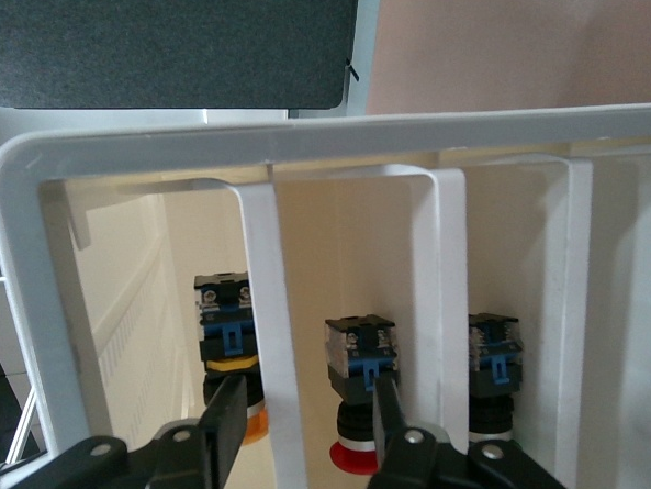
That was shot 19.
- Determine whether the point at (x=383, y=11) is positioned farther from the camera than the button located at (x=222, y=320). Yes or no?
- Yes
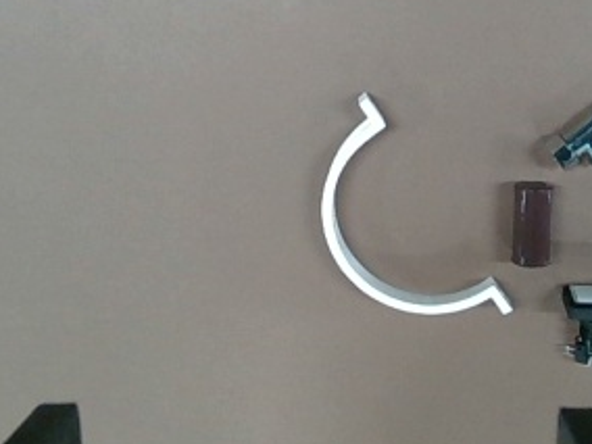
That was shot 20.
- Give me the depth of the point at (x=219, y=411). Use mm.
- About 698 millimetres
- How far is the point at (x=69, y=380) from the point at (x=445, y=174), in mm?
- About 358 millimetres
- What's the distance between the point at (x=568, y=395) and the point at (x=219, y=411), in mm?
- About 287 millimetres
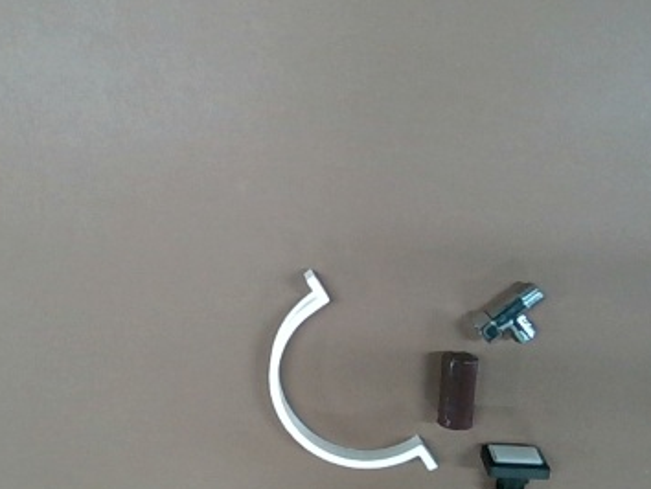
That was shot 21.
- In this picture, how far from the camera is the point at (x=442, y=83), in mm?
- About 589 millimetres
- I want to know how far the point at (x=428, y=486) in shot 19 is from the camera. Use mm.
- About 90 millimetres
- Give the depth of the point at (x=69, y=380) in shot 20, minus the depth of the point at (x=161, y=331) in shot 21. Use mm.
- 101 millimetres
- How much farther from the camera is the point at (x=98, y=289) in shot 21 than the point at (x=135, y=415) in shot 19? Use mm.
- 409 millimetres
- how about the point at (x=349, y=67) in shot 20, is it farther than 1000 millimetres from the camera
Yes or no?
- No
